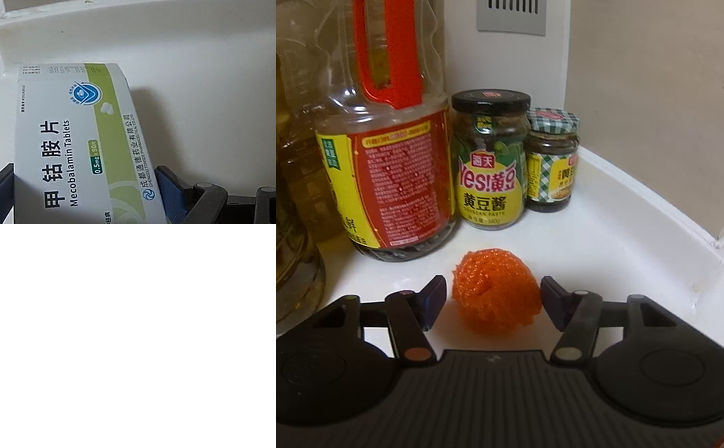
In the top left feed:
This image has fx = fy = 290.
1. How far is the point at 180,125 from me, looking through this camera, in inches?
9.1 inches
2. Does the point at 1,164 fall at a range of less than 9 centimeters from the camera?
no
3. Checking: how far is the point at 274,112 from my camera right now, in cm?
24.5 centimeters
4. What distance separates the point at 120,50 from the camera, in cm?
29.2 centimeters
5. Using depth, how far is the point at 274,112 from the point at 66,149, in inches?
7.6 inches
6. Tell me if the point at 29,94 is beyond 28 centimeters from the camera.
no
